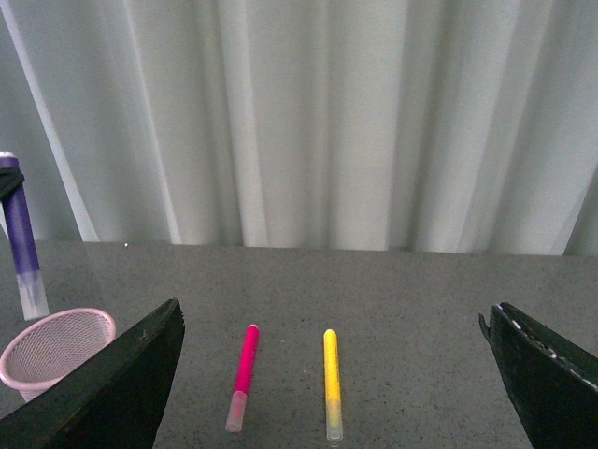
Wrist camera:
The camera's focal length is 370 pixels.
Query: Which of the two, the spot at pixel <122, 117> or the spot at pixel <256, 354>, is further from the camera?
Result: spot at pixel <122, 117>
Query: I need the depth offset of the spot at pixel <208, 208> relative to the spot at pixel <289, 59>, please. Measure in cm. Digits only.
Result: 14.5
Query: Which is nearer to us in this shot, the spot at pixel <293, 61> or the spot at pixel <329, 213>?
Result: spot at pixel <293, 61>
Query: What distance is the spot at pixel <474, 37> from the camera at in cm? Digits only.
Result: 48.4
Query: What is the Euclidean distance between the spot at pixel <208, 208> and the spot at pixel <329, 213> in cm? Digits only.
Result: 21.0
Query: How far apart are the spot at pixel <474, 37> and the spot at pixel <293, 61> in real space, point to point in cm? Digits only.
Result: 23.9
